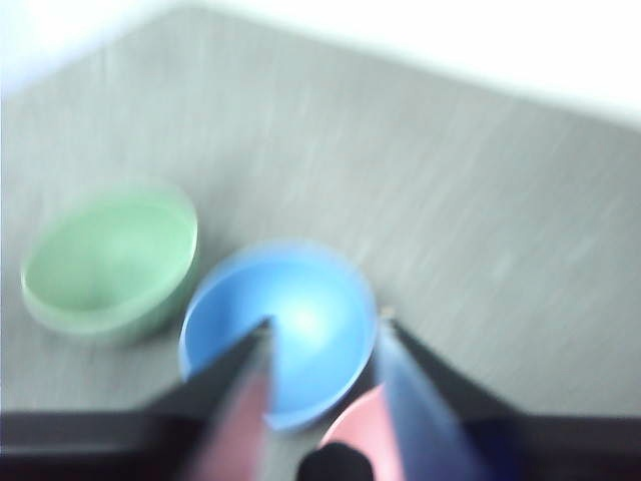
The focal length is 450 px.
Q1. I'm about to grab the green bowl @ 107,275. How wide is it?
a) 0.068 meters
b) 0.147 meters
A1. b

Q2. What's the z-distance of the green bowl @ 107,275 from the camera?
a) 0.688 meters
b) 0.465 meters
c) 1.017 meters
d) 0.315 meters
A2. b

